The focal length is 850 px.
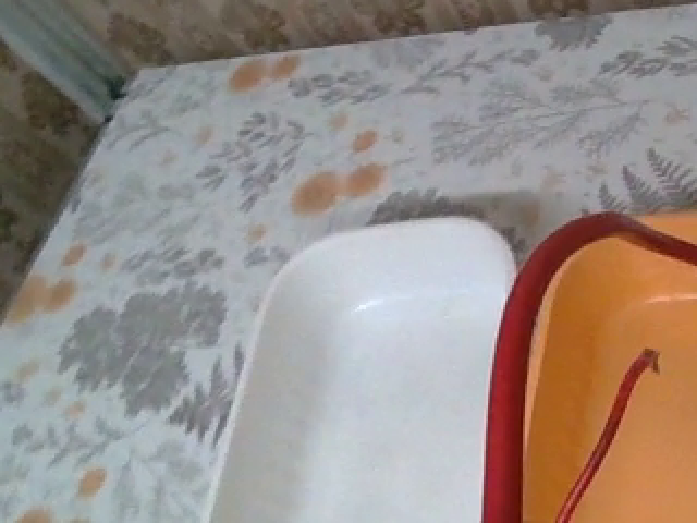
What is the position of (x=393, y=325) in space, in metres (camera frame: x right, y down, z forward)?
(0.029, 0.040, 0.543)

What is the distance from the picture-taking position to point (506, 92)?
1.979 feet

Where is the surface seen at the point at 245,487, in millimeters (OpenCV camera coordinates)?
(-55, 124, 485)

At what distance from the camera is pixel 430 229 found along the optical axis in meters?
0.489

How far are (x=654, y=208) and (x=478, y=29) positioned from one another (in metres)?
0.236

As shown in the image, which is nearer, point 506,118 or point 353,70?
point 506,118

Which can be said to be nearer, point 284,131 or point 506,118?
point 506,118

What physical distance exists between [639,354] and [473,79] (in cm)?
26.8

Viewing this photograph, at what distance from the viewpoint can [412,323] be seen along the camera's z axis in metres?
0.536

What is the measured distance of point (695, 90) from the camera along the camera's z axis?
0.520 meters

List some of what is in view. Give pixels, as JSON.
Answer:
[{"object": "single red strand", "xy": [508, 419]}]

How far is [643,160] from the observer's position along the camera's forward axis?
1.683ft

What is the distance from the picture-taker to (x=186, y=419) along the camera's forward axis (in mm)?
596

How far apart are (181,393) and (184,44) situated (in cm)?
37.5

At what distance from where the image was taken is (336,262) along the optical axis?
1.737ft

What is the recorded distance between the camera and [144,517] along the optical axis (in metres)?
0.570

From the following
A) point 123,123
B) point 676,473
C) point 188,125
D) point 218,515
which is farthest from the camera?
point 123,123

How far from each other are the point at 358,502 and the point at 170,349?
0.689 ft
